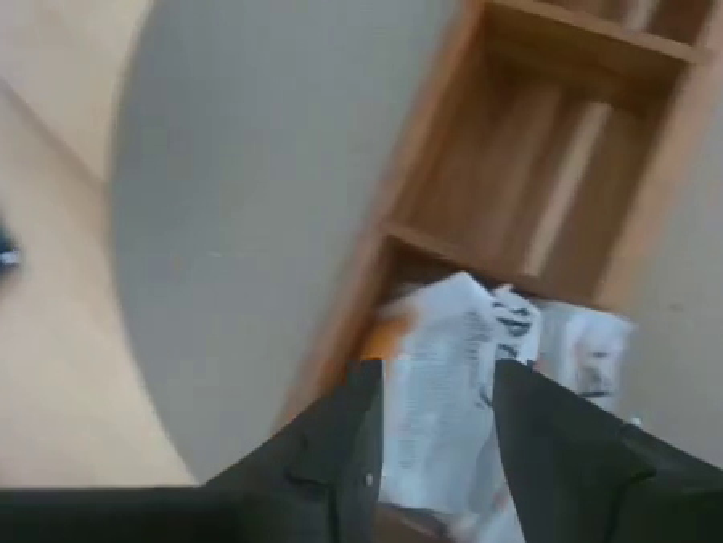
Input: how far is the white sachet at column 437, row 400 in front of gripper along the direction its pointing
Roughly is fine.
Output: 2cm
